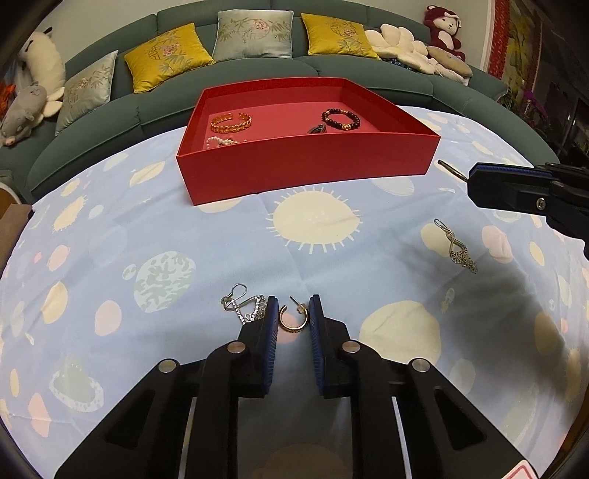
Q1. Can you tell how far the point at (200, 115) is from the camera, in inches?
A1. 9.3 inches

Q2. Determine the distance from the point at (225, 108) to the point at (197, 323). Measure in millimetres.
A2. 336 millimetres

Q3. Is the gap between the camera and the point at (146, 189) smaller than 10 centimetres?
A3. No

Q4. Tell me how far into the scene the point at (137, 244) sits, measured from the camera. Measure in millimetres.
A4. 154 millimetres

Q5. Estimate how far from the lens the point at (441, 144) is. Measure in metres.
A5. 0.268 metres

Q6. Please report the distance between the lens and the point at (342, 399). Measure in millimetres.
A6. 95 millimetres

